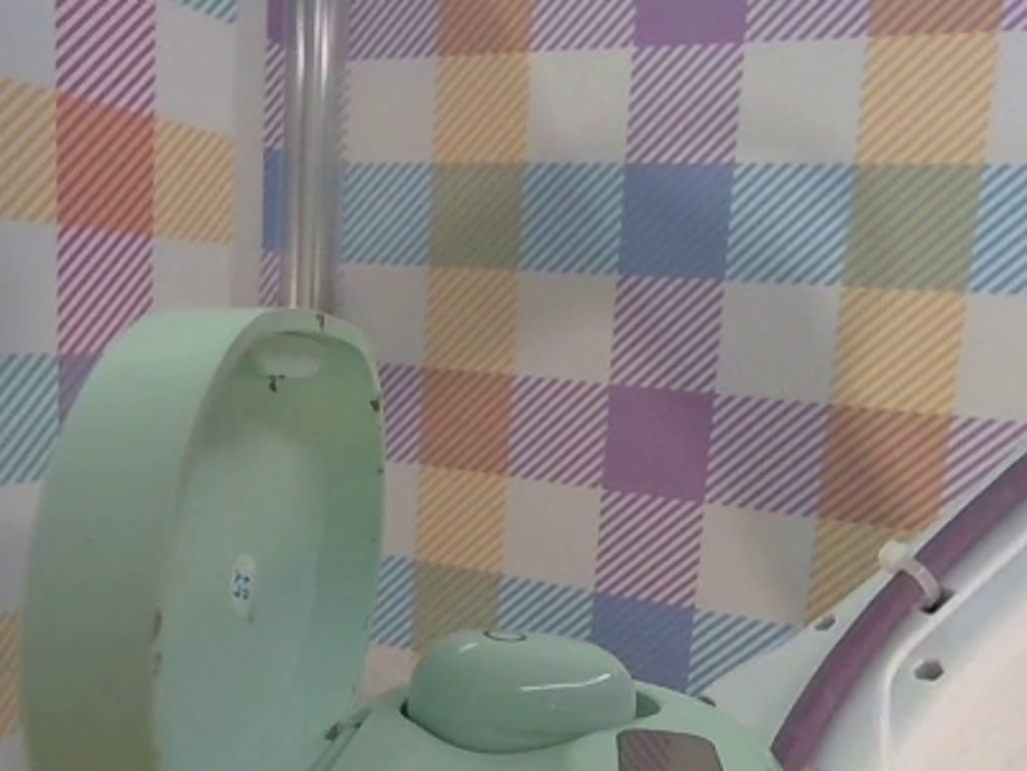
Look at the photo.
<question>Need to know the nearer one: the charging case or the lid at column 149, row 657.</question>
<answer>It looks like the lid is nearer.</answer>
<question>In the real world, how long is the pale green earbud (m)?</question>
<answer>close to 0.020 m</answer>
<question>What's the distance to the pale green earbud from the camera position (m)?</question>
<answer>Around 0.083 m.</answer>
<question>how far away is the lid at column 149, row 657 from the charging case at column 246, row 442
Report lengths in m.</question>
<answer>Around 0.028 m, point to point.</answer>
